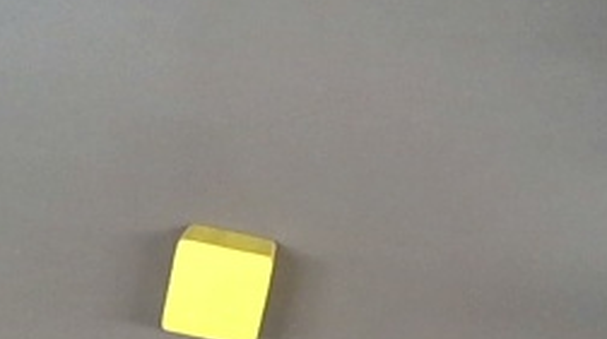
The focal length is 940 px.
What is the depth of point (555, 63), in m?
0.49
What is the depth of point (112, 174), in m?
0.51
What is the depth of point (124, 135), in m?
0.51
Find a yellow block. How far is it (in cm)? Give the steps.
Pixel: (217, 289)
Endpoints: (170, 274), (271, 297)
Apparent size = sqrt((271 - 170)^2 + (297 - 274)^2) = 104 px
Physical size: about 5.3 cm
Distance from the camera = focal length * physical size / apparent size = 940 * 5.3 / 104 = 47.9 cm
